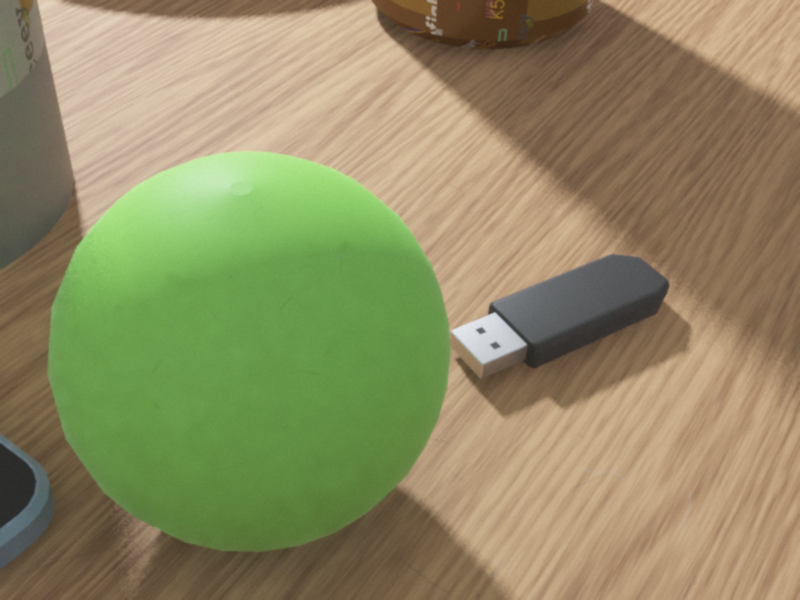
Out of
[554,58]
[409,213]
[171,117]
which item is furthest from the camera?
[554,58]

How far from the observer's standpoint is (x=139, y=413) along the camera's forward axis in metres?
0.144

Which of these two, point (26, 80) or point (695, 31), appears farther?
point (695, 31)

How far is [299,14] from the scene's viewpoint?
343 mm

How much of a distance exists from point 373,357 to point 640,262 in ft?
0.362

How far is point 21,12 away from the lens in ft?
0.729

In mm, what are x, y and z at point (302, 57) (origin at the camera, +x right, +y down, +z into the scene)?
(-31, -76, 321)

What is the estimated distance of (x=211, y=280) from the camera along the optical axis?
143 millimetres

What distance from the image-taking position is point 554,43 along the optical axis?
0.334 metres

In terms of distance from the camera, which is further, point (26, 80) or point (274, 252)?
point (26, 80)

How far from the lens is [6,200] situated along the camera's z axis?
233mm

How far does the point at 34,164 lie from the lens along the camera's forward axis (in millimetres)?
238

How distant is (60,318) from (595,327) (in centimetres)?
11.5

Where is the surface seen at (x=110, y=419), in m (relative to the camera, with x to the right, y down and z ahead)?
(-0.041, 0.017, 0.147)

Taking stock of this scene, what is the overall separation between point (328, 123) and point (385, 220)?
0.450 feet

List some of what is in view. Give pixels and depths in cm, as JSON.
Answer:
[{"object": "plug", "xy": [561, 314], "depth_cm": 22.3}]

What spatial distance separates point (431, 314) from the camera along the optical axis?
16.1cm
